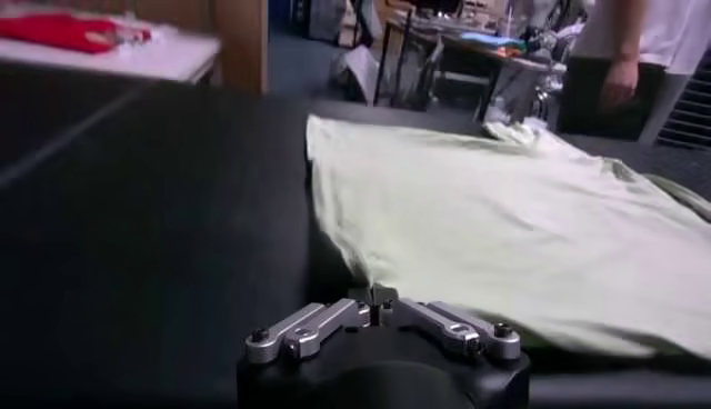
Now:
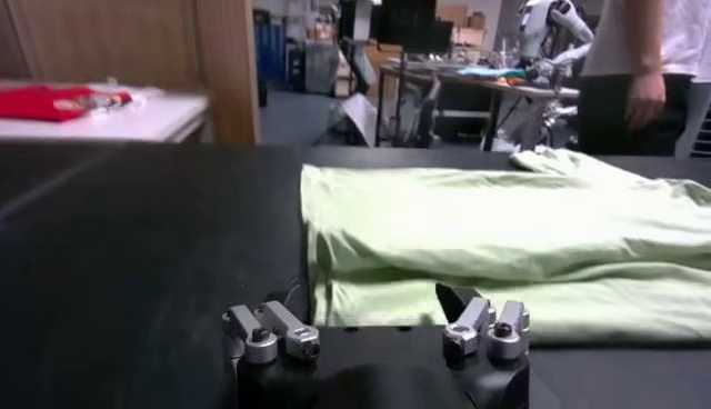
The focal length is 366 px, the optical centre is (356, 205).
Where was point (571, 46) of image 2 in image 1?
[579, 20]
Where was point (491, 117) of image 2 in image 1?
[490, 84]
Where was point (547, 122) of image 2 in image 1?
[540, 96]
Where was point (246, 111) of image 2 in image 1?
[254, 58]
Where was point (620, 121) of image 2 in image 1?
[596, 103]
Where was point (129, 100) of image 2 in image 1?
[149, 37]
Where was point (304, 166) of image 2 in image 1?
[311, 115]
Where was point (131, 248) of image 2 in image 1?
[182, 165]
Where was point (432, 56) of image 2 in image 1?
[441, 14]
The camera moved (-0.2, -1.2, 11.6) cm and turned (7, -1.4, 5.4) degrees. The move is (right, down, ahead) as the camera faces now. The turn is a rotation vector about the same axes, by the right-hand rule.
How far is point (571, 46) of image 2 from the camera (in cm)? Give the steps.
Same point in image 1: (579, 20)
Lens distortion: small
Corrected for the turn = (579, 20) rotated by (-7, 1.4, -5.4) degrees = (563, 52)
Shift in x = 563 - 571 = -8 px, too small to triangulate
Estimated depth ≈ 251.7 cm
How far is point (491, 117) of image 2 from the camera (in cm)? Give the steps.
Same point in image 1: (490, 84)
Lens distortion: small
Corrected for the turn = (490, 84) rotated by (-7, 1.4, -5.4) degrees = (486, 119)
Shift in x = 486 - 491 = -5 px, too small to triangulate
Estimated depth ≈ 240.0 cm
